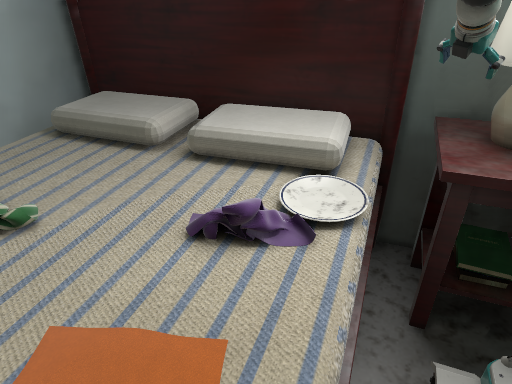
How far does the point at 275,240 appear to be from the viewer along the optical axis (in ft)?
2.482

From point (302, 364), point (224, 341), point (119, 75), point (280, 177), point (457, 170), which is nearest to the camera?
point (302, 364)

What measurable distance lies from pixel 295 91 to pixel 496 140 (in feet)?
2.168

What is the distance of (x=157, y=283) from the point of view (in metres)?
0.660

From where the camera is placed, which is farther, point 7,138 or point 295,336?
point 7,138

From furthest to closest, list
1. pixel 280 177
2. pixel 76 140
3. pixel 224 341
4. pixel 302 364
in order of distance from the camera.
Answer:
pixel 76 140 > pixel 280 177 > pixel 224 341 > pixel 302 364

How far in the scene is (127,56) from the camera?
58.91 inches

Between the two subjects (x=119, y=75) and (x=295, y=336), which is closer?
(x=295, y=336)

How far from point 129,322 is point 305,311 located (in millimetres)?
298

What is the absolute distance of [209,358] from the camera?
0.523 meters

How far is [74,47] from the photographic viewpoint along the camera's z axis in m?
1.573

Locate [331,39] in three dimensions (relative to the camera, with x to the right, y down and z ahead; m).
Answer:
(0.253, -0.512, 1.167)

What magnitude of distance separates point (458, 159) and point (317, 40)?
60.6 centimetres

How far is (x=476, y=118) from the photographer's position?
117.3 cm

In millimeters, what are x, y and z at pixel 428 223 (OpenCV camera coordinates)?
(639, 117, 1288)

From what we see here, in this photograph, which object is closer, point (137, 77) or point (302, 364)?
point (302, 364)

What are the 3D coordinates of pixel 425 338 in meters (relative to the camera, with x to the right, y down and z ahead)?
(0.550, 0.476, 1.129)

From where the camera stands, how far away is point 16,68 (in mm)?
1351

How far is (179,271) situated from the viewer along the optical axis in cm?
68.6

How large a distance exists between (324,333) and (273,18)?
41.27 inches

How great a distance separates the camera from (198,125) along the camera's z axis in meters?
1.108

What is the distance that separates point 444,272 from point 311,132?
617 millimetres

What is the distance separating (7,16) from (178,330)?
1.385 metres
